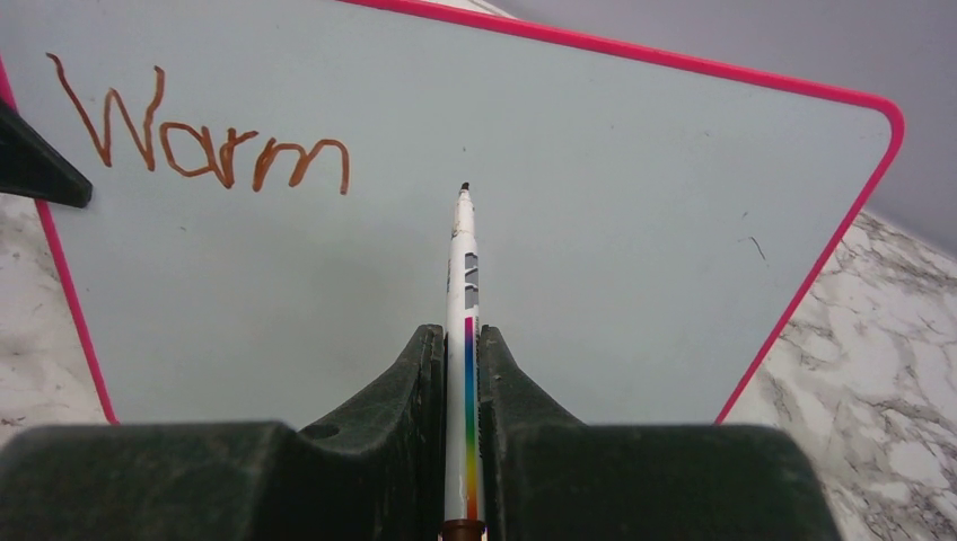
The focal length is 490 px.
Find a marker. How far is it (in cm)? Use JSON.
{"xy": [463, 284], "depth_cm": 15.8}
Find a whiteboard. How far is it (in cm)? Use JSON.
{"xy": [673, 174], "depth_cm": 23.3}
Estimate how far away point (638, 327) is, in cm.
28.8
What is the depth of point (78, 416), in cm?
35.6
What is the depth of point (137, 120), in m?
0.220
